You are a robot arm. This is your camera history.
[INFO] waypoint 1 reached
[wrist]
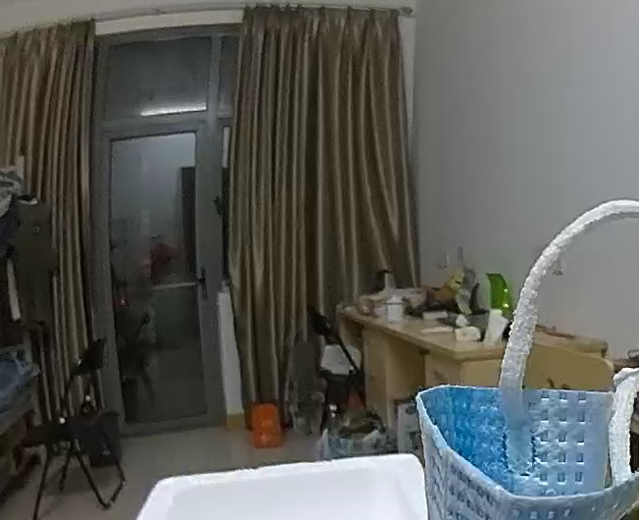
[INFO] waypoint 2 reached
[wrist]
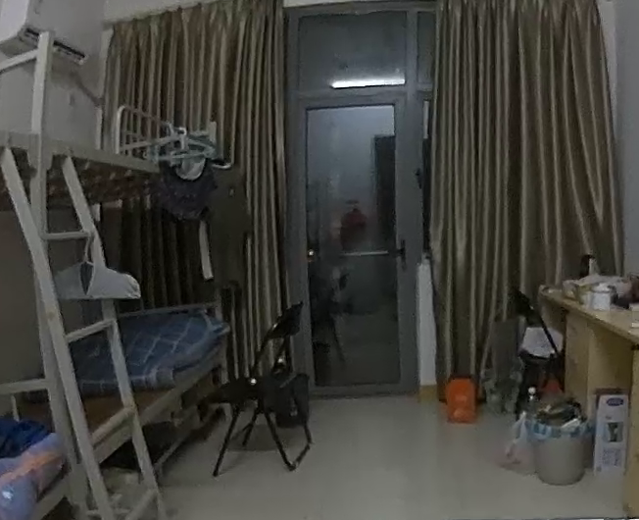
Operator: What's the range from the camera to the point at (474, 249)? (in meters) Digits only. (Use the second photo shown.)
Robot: 3.64
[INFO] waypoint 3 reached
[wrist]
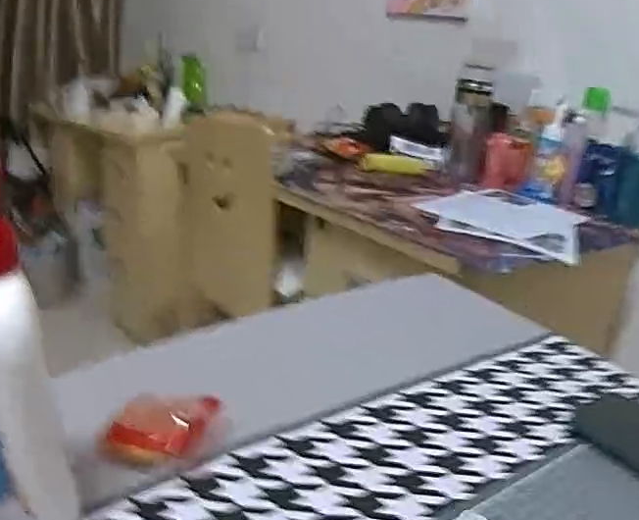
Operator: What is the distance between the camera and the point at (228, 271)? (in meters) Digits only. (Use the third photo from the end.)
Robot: 3.89
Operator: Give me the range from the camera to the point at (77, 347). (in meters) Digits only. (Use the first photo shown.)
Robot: 3.59
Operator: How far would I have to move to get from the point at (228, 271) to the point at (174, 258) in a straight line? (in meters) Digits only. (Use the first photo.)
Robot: 0.38
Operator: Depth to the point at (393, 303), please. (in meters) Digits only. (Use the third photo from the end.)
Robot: 2.89
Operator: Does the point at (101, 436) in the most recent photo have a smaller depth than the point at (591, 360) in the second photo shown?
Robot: yes
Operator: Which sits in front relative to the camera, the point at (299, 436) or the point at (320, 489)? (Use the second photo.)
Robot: point at (320, 489)
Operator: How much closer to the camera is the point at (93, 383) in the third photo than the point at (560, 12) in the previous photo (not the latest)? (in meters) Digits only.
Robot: 3.12
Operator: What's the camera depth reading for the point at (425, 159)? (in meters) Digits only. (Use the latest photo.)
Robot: 1.28
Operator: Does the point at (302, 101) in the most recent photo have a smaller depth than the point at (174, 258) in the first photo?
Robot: yes
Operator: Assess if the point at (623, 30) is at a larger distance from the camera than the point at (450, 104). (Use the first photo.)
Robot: no
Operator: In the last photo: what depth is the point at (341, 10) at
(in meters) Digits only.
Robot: 1.78
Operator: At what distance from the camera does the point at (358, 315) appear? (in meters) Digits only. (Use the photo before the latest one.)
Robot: 3.98
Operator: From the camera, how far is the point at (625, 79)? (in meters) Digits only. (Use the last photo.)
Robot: 1.10
